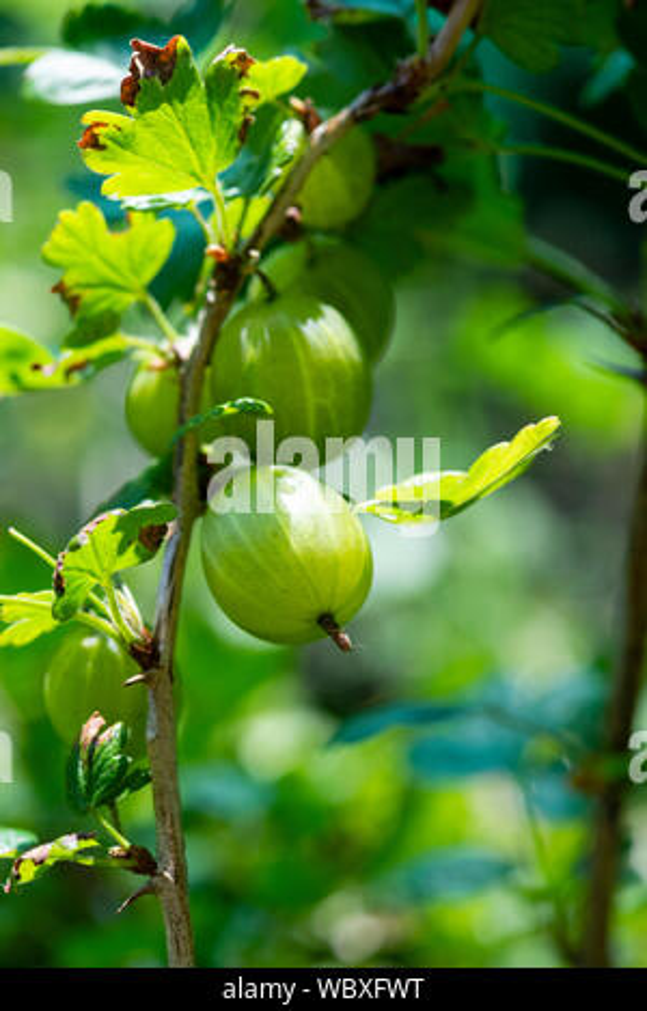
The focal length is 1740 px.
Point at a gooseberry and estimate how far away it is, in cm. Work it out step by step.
Location: (285, 555)
Endpoints: (231, 477), (348, 647)
Apparent span = √((348 - 231)² + (647 - 477)²) = 206 px
Actual span ≈ 2.2 cm
Distance from the camera = focal length · actual span / apparent span = 1740 · 2.2 / 206 = 18.6 cm
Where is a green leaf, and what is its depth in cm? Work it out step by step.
Location: (180, 119)
Endpoints: (95, 171), (290, 57)
Apparent span = √((290 - 95)² + (171 - 57)²) = 226 px
Actual span ≈ 2.4 cm
Distance from the camera = focal length · actual span / apparent span = 1740 · 2.4 / 226 = 18.5 cm
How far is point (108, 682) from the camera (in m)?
0.20
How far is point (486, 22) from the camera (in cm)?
21.9
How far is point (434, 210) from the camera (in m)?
0.25
